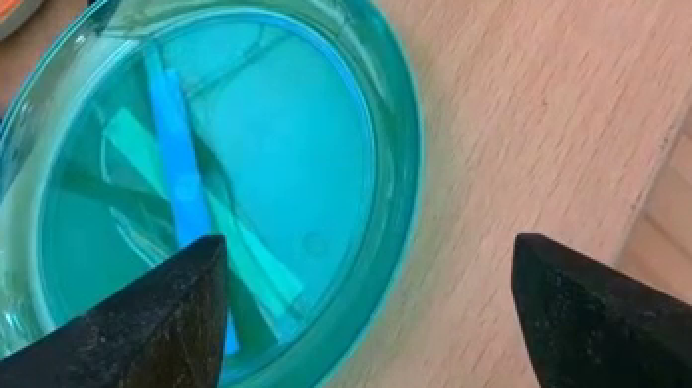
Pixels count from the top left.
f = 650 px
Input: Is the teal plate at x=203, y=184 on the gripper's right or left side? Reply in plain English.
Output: To line up with the teal plate at x=203, y=184, the gripper must shift left.
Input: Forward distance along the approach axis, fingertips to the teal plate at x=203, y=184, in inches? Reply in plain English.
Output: Looking down the gripper's axis, the fingertips are behind the teal plate at x=203, y=184 by 3.6 inches.
